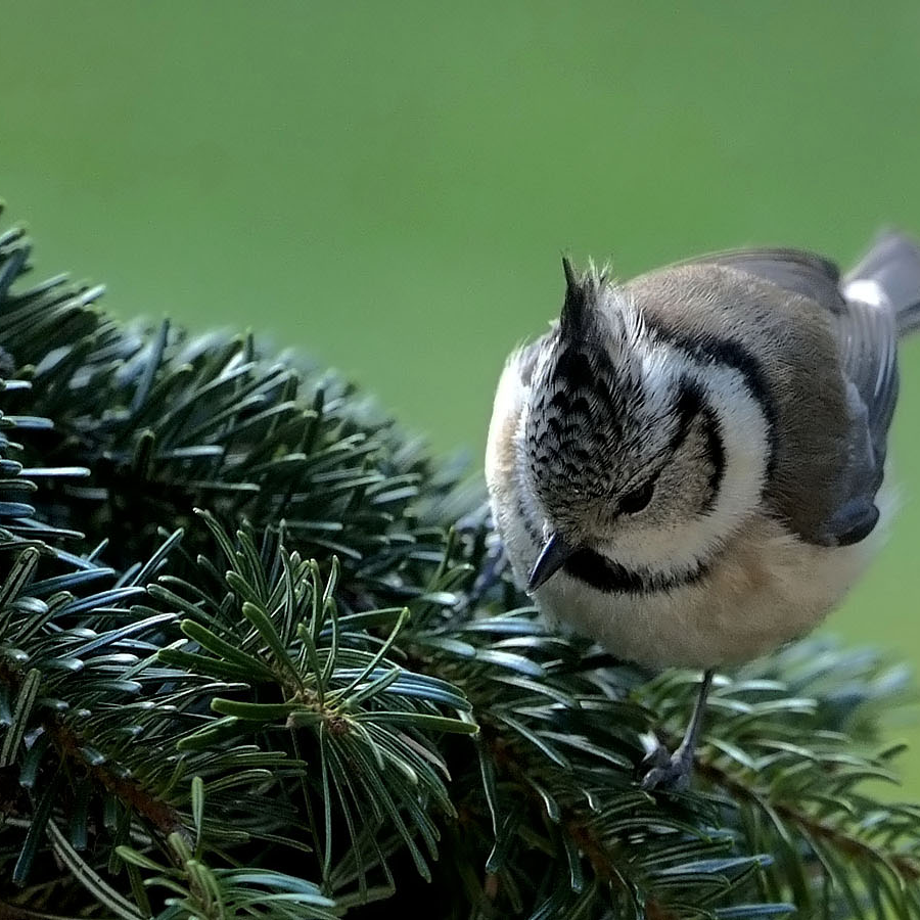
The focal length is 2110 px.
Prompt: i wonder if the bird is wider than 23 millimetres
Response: yes

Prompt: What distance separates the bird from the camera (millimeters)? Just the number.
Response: 294

